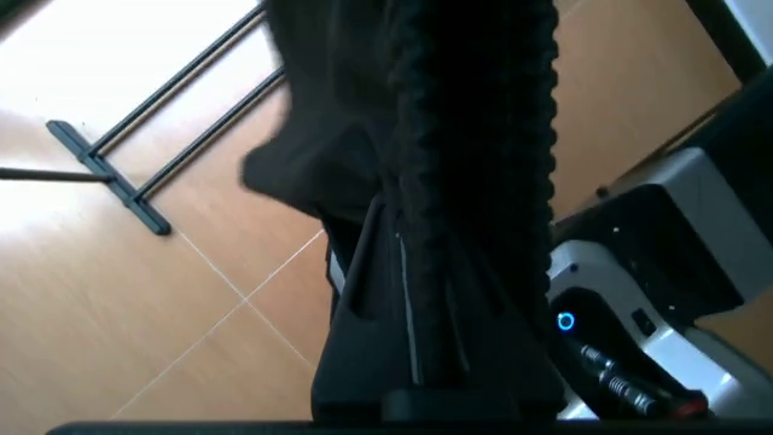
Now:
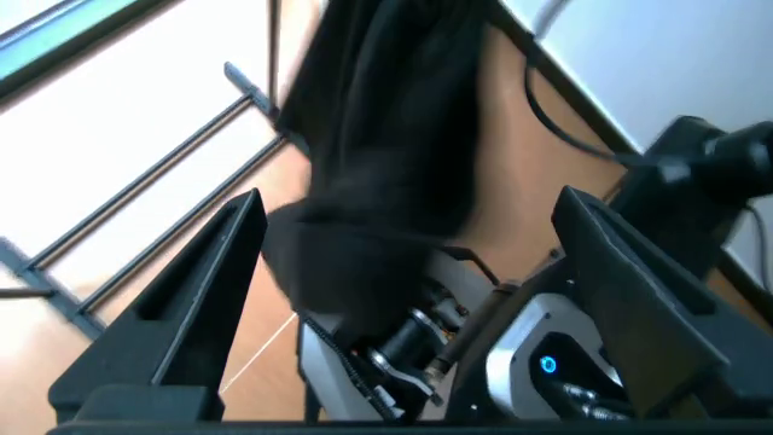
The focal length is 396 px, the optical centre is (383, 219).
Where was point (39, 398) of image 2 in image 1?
[108, 269]
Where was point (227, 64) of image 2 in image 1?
out of view
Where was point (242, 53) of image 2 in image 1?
out of view
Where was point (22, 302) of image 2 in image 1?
[84, 185]
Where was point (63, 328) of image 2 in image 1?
[122, 211]
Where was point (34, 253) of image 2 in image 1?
[94, 139]
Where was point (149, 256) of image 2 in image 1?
[194, 151]
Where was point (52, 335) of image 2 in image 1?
[114, 216]
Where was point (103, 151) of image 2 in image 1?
[148, 39]
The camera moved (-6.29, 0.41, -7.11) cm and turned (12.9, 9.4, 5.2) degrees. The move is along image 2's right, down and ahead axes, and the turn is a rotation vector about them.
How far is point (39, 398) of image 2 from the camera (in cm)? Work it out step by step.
Match in image 1: (108, 269)
Lens distortion: small
With the camera's turn undone = (108, 269) rotated by (-12.9, -9.4, -5.2) degrees = (-16, 414)
Parallax in x = -16 - 39 = -55 px
Pixels from centre = -16 - 383 = -399 px
Depth = (focal length × move right - pixels from centre × move ahead) / parallax = (396 × (-6.29) - (-399) × (-7.11)) / (-55) = (-2490.84 - 2836.89) / (-55) = -5327.73 / (-55) = 96.9 cm
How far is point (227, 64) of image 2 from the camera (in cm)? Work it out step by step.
Match in image 1: out of view, so can't triangulate
Estimated depth ≈ 124.3 cm
